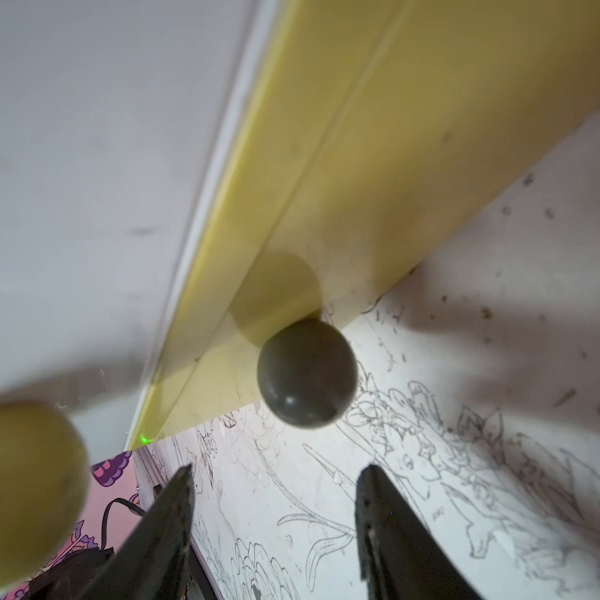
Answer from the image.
Q: Compute the distance between the fingertips and the dark knob seen at (307, 359). A rough figure will do. Don't use digits.
A: four centimetres
